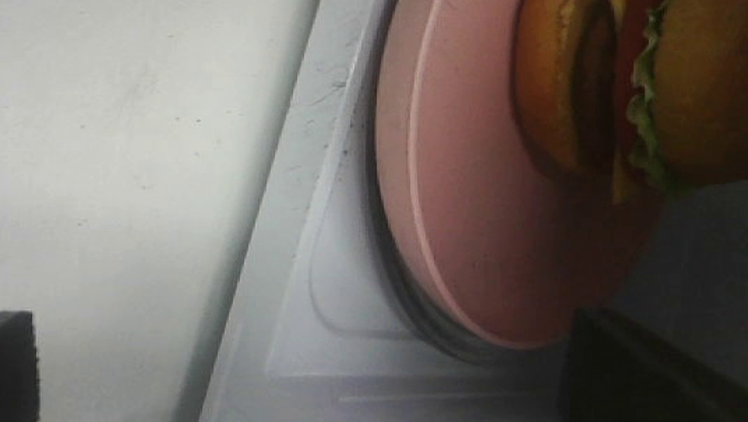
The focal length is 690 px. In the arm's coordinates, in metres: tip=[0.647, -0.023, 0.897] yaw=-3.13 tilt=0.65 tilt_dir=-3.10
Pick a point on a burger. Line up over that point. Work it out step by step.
Burger: pixel (631, 56)
Spot straight below the gripper: (23, 152)
Offset right in the picture ≈ 0.177 m
Offset up in the picture ≈ 0.029 m
Picture right, in the arm's axes = (cos(yaw), sin(yaw)) = (cos(-3.13), sin(-3.13)) = (-1.000, -0.012)
Picture up, in the arm's axes = (-sin(yaw), cos(yaw)) = (0.012, -1.000)
Move = offset right × picture right + offset up × picture up = 0.177 × (-1.000, -0.012) + 0.029 × (0.012, -1.000) = (-0.177, -0.031) m
Target = tip + move = (0.647, -0.023) + (-0.177, -0.031) = (0.470, -0.054) m
Length of the move = √((-0.177)² + (-0.031)²) = 0.180 m
Lined up before moving (within 0.02 m)? 0.180 ≥ 0.02, so no
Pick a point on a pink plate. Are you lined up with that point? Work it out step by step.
Pink plate: pixel (511, 245)
Spot straight below the gripper: (23, 152)
Offset right in the picture ≈ 0.180 m
Offset up in the picture ≈ -0.060 m
Picture right, in the arm's axes = (cos(yaw), sin(yaw)) = (cos(-3.13), sin(-3.13)) = (-1.000, -0.012)
Picture up, in the arm's axes = (-sin(yaw), cos(yaw)) = (0.012, -1.000)
Move = offset right × picture right + offset up × picture up = 0.180 × (-1.000, -0.012) + (-0.060) × (0.012, -1.000) = (-0.181, 0.058) m
Target = tip + move = (0.647, -0.023) + (-0.181, 0.058) = (0.466, 0.035) m
Length of the move = √((-0.181)² + 0.058²) = 0.190 m
Lined up (within 0.02 m)? 0.190 ≥ 0.02, so no
